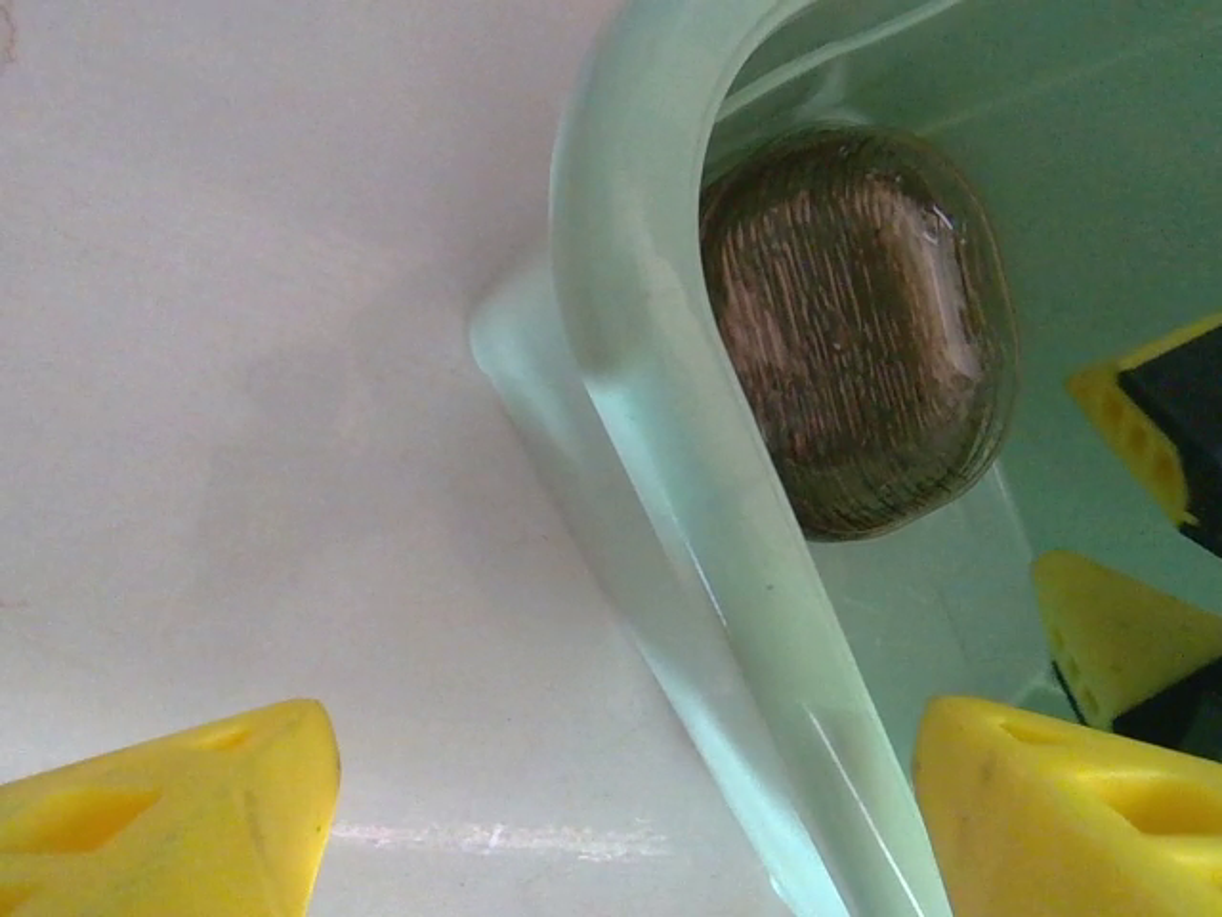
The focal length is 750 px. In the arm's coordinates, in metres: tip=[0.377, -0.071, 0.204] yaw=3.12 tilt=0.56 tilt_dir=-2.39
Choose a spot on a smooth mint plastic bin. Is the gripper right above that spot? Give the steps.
Smooth mint plastic bin: pixel (799, 658)
Where the gripper would land: (405, 529)
Error right in the image ≈ 0.019 m
Error up in the image ≈ 0.010 m (as if seen from straight overhead; perspective puts the point's pixel below the landing spot)
Image right, in the arm's axes = (cos(yaw), sin(yaw)) = (cos(3.12), sin(3.12)) = (-1.000, 0.022)
Image up, in the arm's axes = (-sin(yaw), cos(yaw)) = (-0.022, -1.000)
Move = error right * image right + error up * image up = 0.019 * (-1.000, 0.022) + 0.010 * (-0.022, -1.000) = (-0.019, -0.010) m
Target = tip + move = (0.377, -0.071) + (-0.019, -0.010) = (0.358, -0.081) m
Distance to move = sqrt((-0.019)^2 + (-0.010)^2) = 0.021 m
Lined up (within 0.02 m)? 0.021 >= 0.02, so no
